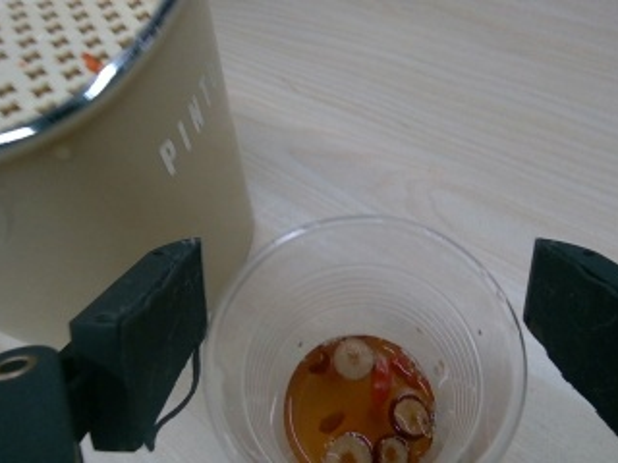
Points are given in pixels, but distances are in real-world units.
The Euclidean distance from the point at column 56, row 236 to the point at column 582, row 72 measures 33 centimeters.
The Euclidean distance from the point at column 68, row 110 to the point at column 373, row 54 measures 27 centimeters.
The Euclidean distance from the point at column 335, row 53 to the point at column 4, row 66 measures 22 centimeters.
